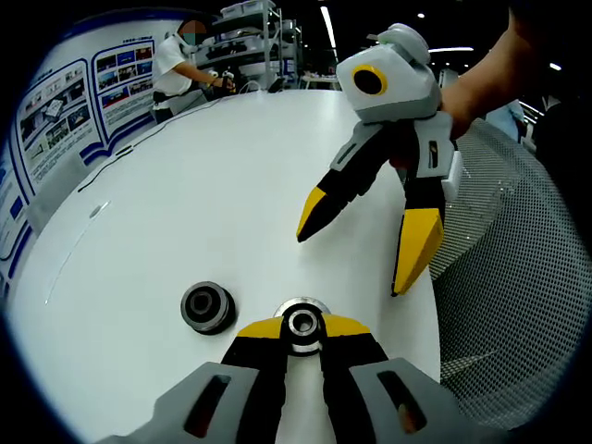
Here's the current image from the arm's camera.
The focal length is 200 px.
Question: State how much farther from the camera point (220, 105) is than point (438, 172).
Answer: 81.4 centimeters

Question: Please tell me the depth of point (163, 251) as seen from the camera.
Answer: 18.7 centimeters

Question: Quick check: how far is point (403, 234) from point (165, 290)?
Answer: 20.6 centimeters

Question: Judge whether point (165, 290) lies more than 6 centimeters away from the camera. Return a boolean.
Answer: True

